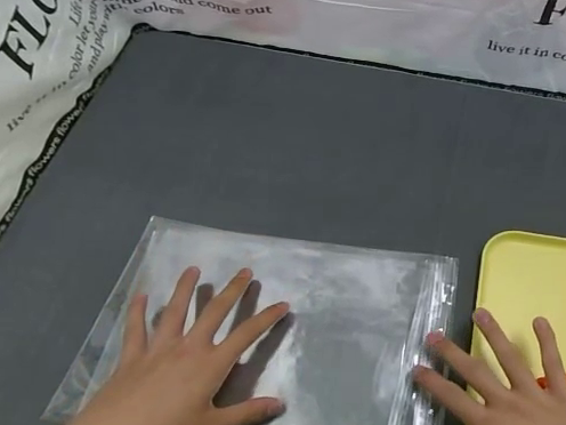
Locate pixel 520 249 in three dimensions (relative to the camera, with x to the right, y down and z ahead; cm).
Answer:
(22.1, 4.1, 49.5)

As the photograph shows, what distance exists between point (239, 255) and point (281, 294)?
0.062 m

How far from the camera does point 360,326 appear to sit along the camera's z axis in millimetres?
515

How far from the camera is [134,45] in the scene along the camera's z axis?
70.5 centimetres

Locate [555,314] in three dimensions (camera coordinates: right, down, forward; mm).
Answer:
(239, 104, 460)

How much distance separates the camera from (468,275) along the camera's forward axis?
509mm

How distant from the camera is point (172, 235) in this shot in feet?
1.922

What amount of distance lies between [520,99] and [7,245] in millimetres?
551

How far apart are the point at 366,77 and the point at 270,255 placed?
26.4 centimetres

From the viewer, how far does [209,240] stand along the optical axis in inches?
23.01

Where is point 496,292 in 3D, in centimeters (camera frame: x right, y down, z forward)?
(19.2, 8.4, 48.7)

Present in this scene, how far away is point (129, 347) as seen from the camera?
48.9 cm

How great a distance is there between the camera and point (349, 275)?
542mm

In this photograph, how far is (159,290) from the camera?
1.819ft

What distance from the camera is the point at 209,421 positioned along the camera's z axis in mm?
440
